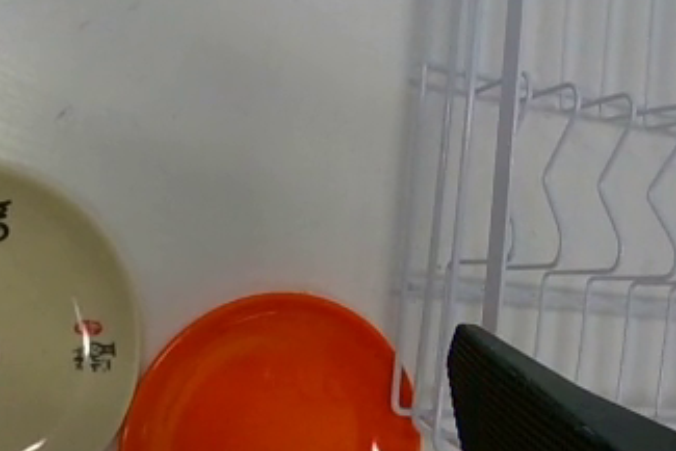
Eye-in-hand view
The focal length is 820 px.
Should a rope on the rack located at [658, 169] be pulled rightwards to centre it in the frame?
No.
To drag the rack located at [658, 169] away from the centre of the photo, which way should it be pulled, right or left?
Right.
